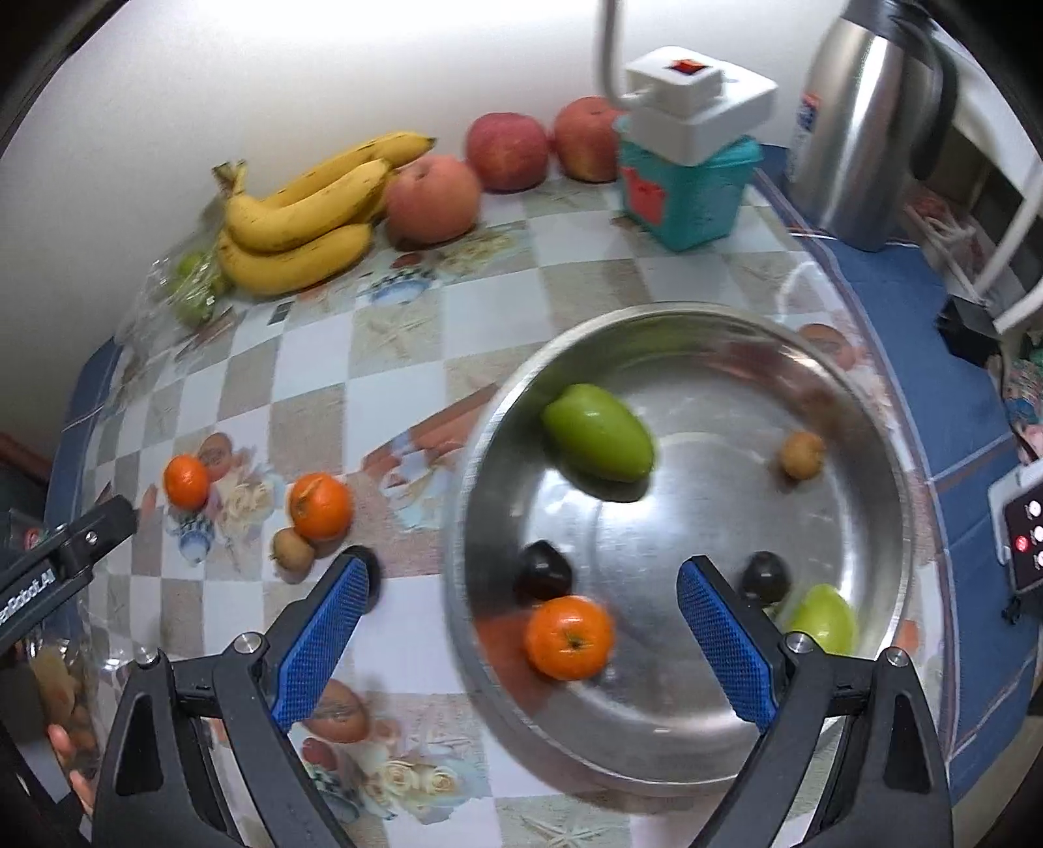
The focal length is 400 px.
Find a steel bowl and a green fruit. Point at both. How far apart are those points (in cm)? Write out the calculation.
Steel bowl: pixel (718, 381), depth ~ 19.9 cm
Green fruit: pixel (592, 428), depth ~ 17.3 cm
Gap in the image plane ~ 8.3 cm
Depth gap = 19.9 - 17.3 = 2.6 cm
Total distance = sqrt(gap in the image plane**2 + depth gap**2) = sqrt(8.3**2 + 2.6**2) = 8.7 cm
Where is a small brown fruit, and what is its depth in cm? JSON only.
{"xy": [802, 457], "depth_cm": 16.4}
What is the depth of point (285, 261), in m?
0.26
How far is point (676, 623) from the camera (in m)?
0.17
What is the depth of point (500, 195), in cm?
29.4
